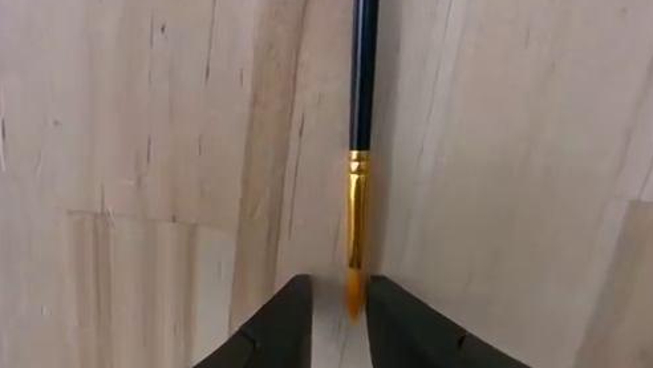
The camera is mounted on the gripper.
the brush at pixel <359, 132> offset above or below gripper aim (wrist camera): up: 0.044 m
